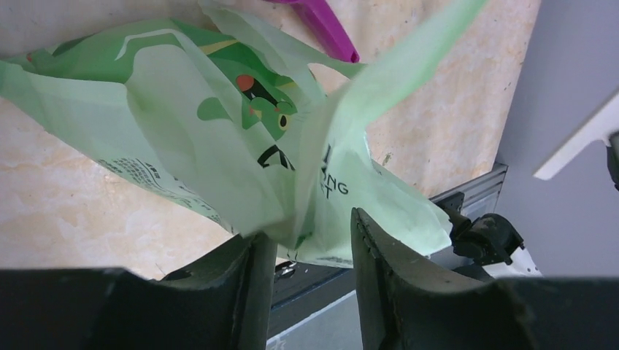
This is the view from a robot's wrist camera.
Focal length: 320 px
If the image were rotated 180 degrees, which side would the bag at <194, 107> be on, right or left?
right
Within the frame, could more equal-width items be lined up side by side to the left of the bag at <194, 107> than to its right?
no
